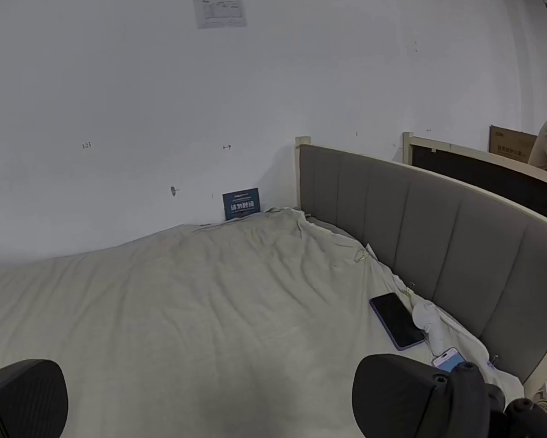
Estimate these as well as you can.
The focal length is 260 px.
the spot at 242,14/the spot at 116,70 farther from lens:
spot at 242,14
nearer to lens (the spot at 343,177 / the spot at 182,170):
spot at 343,177
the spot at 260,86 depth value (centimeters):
111.4
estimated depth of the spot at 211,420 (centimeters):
35.7
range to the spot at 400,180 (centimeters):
65.3
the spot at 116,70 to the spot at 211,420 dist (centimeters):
122.0
